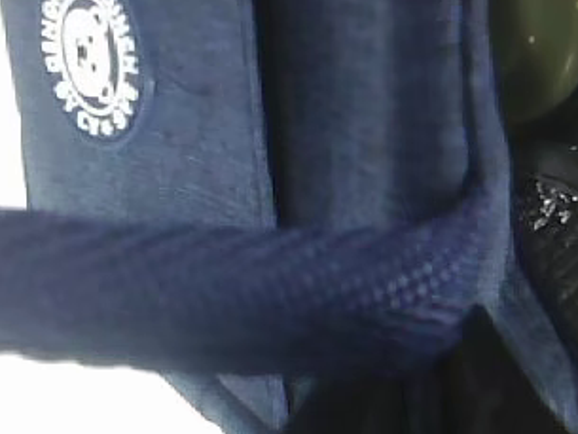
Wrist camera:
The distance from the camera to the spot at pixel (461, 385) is 9 centimeters.
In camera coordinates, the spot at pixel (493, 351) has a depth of 10 centimeters.
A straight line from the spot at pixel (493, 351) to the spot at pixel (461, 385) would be 1 centimeter long.
